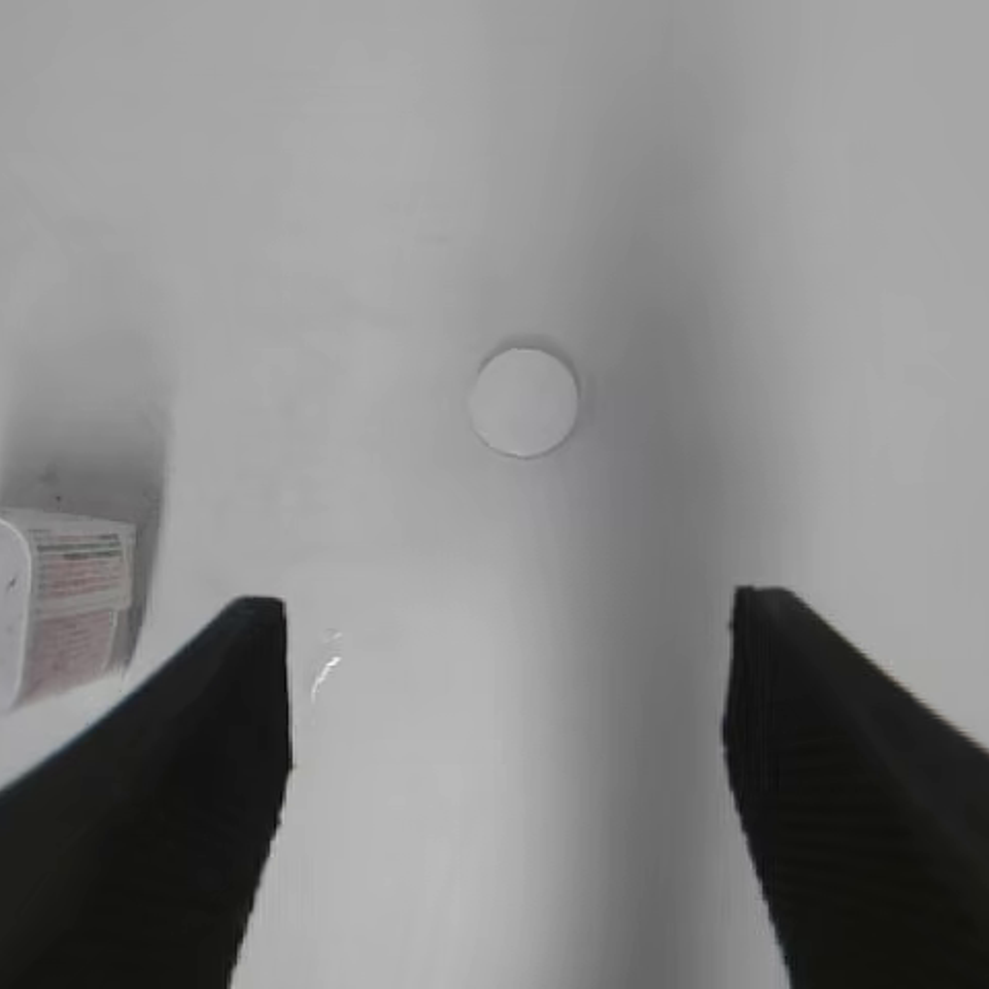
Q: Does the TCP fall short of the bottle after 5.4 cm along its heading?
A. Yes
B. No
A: A
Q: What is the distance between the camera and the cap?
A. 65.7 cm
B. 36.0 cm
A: B
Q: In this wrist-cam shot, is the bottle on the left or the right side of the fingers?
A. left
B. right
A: A
